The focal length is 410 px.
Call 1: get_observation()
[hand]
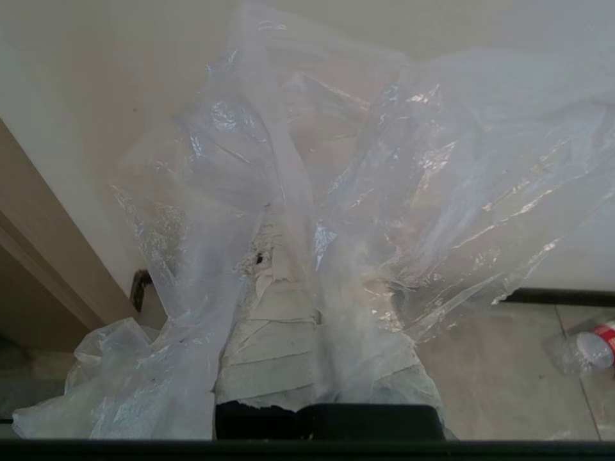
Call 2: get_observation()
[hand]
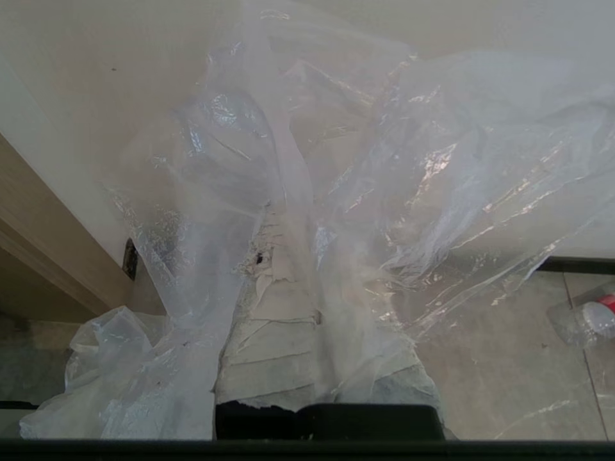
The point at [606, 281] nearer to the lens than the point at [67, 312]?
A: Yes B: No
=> B: No
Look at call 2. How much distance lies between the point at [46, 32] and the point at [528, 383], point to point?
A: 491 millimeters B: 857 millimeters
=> B: 857 millimeters
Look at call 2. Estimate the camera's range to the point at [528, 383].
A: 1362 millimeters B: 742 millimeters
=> B: 742 millimeters
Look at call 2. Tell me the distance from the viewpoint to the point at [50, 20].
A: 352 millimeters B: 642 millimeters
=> A: 352 millimeters
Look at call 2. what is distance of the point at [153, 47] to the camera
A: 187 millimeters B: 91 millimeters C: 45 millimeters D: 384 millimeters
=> D: 384 millimeters
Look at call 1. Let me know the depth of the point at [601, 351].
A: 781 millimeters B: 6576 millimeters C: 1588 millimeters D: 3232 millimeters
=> A: 781 millimeters
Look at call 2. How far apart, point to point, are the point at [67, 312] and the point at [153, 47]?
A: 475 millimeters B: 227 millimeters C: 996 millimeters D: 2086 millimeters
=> A: 475 millimeters
